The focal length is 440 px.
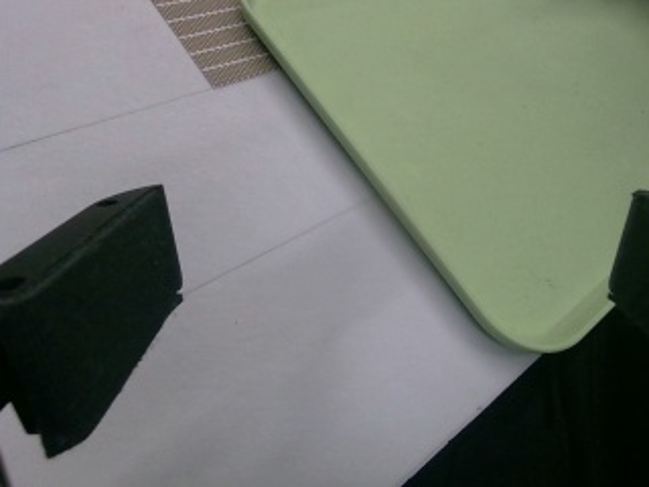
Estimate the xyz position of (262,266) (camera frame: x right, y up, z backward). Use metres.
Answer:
(-0.026, -0.010, -0.190)

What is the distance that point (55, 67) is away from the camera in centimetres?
21.5

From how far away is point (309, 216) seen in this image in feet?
0.674

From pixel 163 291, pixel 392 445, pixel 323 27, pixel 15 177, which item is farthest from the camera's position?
pixel 323 27

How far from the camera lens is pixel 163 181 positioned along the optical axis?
0.199m

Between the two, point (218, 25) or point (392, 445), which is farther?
point (218, 25)

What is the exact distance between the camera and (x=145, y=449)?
0.152 meters

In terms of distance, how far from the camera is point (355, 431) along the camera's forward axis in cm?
16.6

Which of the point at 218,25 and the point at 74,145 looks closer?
the point at 74,145

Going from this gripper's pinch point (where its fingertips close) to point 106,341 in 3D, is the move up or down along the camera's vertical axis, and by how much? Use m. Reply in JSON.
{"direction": "down", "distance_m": 0.020}

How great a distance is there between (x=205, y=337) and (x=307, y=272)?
0.160 ft

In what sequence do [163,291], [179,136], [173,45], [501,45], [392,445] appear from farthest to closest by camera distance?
[501,45] > [173,45] > [179,136] > [392,445] > [163,291]

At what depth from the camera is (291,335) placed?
0.586ft

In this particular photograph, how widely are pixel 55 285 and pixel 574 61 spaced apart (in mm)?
349

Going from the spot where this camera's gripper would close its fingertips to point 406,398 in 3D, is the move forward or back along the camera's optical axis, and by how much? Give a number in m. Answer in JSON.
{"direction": "forward", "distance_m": 0.069}

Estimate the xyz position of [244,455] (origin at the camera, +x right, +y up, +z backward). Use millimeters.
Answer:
(-28, -74, -156)

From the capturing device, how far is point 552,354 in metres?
0.199

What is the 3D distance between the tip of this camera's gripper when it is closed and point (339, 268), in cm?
9.1

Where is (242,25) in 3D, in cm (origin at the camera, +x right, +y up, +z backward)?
(-4.6, 12.4, -25.4)

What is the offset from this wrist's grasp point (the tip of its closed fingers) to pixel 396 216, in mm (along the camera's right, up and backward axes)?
(21, 9, -108)

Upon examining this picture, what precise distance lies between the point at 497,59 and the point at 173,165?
0.712 feet

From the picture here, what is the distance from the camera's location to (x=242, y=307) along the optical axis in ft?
0.591

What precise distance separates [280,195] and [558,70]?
8.84 inches

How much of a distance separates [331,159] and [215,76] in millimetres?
75

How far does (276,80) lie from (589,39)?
24.9cm

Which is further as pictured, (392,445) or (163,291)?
(392,445)

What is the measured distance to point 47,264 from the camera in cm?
6.3
